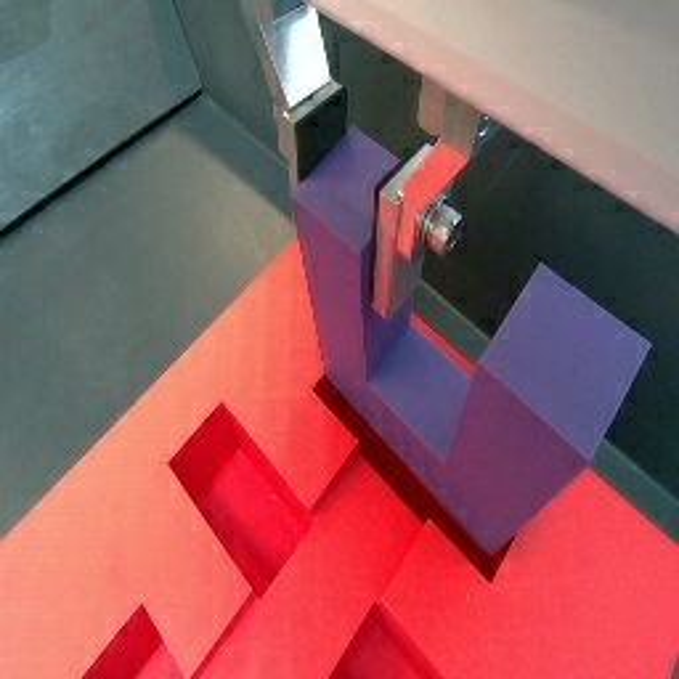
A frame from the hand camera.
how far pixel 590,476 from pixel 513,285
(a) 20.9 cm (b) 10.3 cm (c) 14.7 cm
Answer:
(b) 10.3 cm
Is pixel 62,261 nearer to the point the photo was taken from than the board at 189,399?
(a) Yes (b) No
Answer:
(b) No
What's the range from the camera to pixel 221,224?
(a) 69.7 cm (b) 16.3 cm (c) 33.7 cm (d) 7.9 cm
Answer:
(c) 33.7 cm
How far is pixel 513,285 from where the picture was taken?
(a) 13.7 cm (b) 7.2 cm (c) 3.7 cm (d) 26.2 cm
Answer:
(d) 26.2 cm
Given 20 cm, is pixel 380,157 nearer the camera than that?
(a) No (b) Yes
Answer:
(b) Yes
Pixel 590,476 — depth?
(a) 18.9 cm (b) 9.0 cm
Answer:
(a) 18.9 cm
